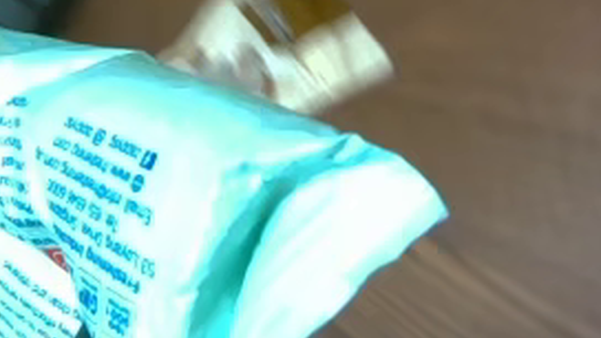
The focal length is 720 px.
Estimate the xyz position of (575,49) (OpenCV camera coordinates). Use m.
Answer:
(0.150, -0.068, 0.421)

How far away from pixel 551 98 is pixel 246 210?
1.232 ft

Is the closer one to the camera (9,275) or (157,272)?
(157,272)

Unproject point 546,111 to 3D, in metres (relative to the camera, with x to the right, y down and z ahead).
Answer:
(0.133, -0.033, 0.419)

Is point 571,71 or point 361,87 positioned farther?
point 361,87

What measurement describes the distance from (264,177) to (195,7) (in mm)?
542

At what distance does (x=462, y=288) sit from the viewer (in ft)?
1.351

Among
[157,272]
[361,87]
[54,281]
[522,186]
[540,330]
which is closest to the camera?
[157,272]

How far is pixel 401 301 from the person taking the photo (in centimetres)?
42.6

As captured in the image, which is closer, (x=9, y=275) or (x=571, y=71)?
(x=9, y=275)

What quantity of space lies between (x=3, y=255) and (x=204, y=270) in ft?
0.144

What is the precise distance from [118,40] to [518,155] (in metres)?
0.370

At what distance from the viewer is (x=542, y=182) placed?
1.338 ft

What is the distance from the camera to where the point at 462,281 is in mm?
413

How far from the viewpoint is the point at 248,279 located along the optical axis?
0.253 ft

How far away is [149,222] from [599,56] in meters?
0.387

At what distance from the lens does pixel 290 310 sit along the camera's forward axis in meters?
0.077

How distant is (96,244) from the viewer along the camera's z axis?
8.0 cm

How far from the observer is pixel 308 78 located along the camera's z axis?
484 millimetres

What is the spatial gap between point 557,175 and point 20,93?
1.169ft

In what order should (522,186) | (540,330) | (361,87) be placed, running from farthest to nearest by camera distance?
1. (361,87)
2. (522,186)
3. (540,330)

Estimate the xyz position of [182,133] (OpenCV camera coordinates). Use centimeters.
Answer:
(-1.3, -0.4, 7.8)

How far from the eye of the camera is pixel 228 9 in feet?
1.829
